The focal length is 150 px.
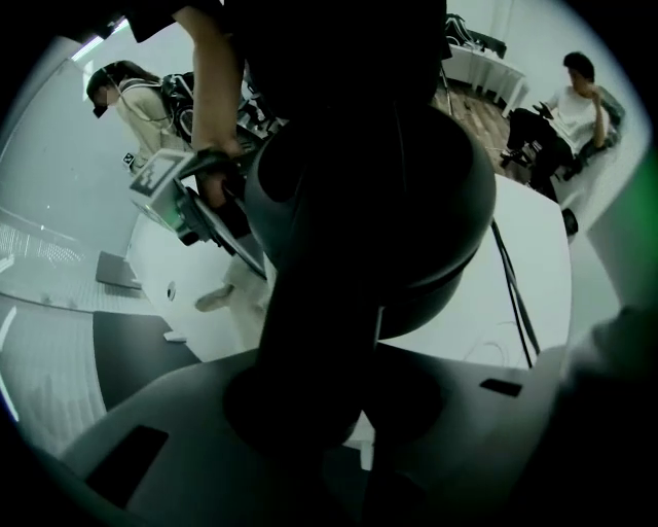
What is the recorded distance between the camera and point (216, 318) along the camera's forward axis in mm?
308

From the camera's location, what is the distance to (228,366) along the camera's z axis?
76 millimetres

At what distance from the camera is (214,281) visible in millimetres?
334

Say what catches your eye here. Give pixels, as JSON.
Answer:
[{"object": "seated person", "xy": [575, 98]}]

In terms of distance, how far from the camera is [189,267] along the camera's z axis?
0.38 meters

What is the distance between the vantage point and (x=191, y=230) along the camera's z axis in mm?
138

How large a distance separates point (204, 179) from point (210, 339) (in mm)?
365

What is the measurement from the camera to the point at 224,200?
0.12 m

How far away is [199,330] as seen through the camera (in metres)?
0.31

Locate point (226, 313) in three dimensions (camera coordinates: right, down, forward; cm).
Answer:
(-23.1, 11.3, 30.4)

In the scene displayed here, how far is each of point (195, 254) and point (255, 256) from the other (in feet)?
1.39

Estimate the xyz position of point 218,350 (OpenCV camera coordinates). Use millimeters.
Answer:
(-257, 202, 286)

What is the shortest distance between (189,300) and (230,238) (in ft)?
1.34

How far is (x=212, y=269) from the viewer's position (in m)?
0.35
